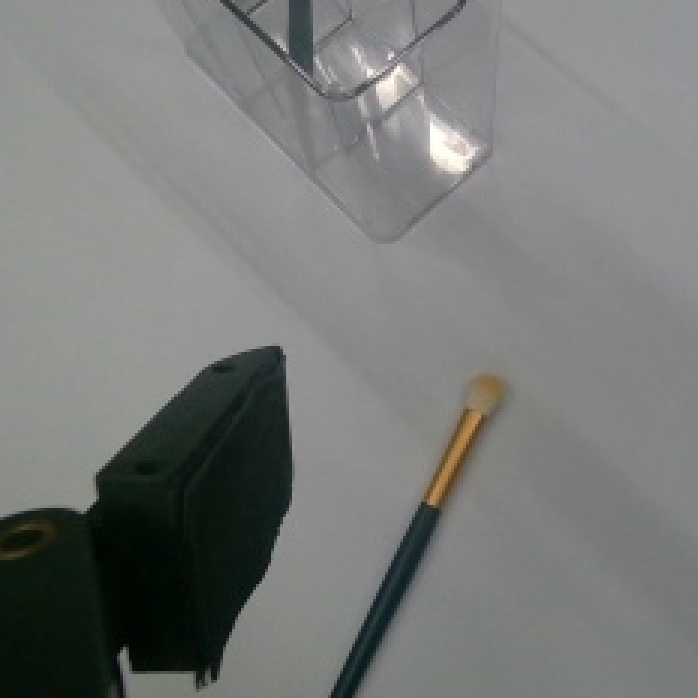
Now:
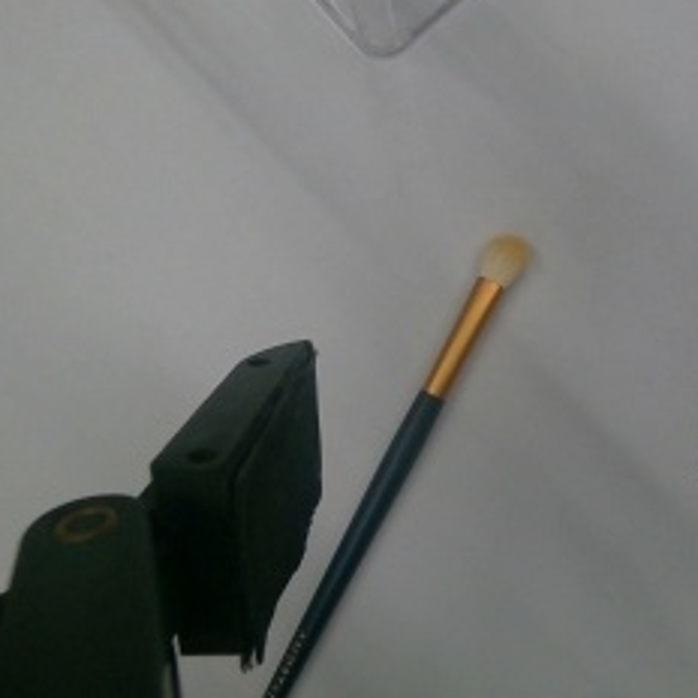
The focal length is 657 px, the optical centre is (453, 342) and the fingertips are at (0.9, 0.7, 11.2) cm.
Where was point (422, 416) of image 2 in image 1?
[423, 525]
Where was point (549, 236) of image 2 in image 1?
[524, 372]
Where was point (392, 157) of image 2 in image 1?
[394, 317]
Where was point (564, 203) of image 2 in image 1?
[533, 347]
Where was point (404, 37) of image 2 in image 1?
[404, 225]
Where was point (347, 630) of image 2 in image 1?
out of view
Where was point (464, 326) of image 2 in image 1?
[455, 448]
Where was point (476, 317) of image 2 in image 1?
[465, 441]
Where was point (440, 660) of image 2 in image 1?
out of view
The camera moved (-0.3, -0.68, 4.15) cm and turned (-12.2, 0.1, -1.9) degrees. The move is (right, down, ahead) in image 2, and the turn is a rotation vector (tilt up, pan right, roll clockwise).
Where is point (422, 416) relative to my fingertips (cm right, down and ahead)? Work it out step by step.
Same point in image 1: (423, 525)
Lens distortion: small
With the camera's turn undone = (423, 525) rotated by (12.2, -0.1, 1.9) degrees = (419, 380)
Disparity in y = 380 - 416 = -36 px
Pixels from centre = 380 - 342 = 38 px
Depth = (focal length · move down - pixels from centre · move ahead) / disparity = (657 · (-0.68) - 38 · 4.15) / (-36) = (-446.76 - 157.7) / (-36) = -604.46 / (-36) = 16.8 cm
Right of the camera = (x - centre x) · depth / focal length = (422 - 453) · 16.8 / 657 = -0.8 cm
Down from the camera = (y - centre y) · depth / focal length = (416 - 342) · 16.8 / 657 = 1.9 cm
From the fingertips = (right, down, depth) - fingertips = (-0.8, 1.9, 16.8) - (0.9, 0.7, 11.2) = (-1.7, 1.2, 5.6) cm
Would the fingertips close on that exact spot? no
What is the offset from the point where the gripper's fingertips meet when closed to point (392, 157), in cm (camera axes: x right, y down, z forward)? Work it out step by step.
Same point in image 1: (394, 317)
Lens distortion: small, but there's too little parallax to triangulate reliably
Depth by eye ≈ 18.5 cm
Right of the camera = (x - centre x) · depth / focal length = (392 - 453) · 18.5 / 657 = -1.7 cm
Down from the camera = (y - centre y) · depth / focal length = (157 - 342) · 18.5 / 657 = -5.2 cm
From the fingertips = (right, down, depth) - fingertips = (-1.7, -5.2, 18.5) - (0.9, 0.7, 11.2) = (-2.6, -5.9, 7.3) cm
Would the fingertips close on that exact spot? no
